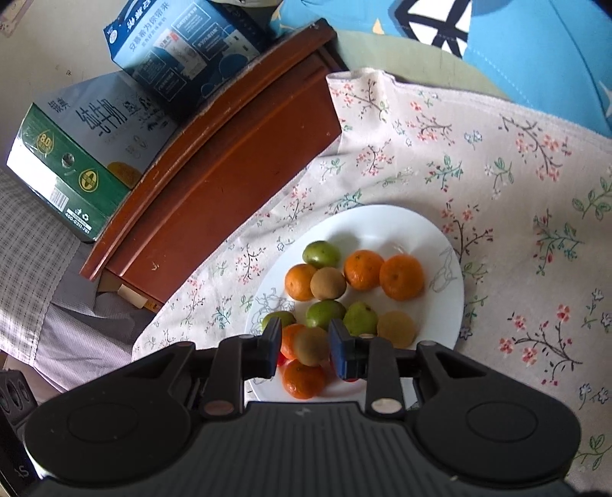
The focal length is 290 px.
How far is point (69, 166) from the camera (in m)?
0.260
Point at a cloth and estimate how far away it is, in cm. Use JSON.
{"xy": [515, 183], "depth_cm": 16.6}
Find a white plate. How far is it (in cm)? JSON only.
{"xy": [387, 230], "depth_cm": 24.4}
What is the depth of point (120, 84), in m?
0.390
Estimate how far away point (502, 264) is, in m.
0.168
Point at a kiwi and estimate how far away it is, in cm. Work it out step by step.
Position in the image: (328, 283)
Edge pixels: (310, 284), (346, 282)
Apparent size = sqrt((346 - 310)**2 + (284 - 282)**2) = 36 px
Actual size ~ 3.0 cm
Distance from the camera = focal length * actual size / apparent size = 290 * 3.0 / 36 = 24.2 cm
